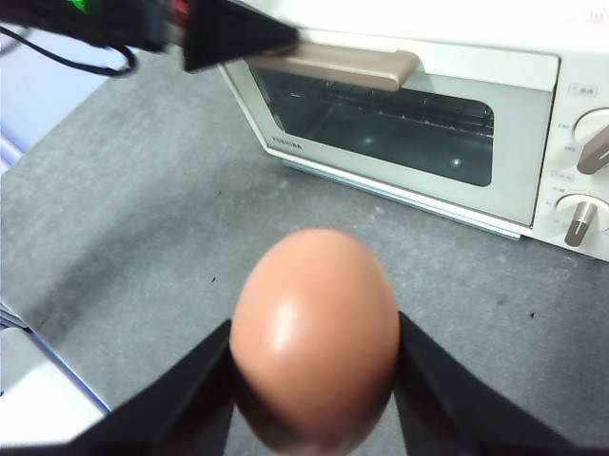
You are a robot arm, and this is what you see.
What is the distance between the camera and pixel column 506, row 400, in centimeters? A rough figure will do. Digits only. 8
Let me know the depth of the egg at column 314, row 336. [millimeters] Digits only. 88
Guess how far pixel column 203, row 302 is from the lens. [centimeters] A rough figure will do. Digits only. 44
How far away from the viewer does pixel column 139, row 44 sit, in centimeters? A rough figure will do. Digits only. 28
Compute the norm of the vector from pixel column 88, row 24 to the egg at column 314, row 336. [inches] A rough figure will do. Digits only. 10
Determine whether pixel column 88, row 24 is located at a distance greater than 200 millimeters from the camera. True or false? true
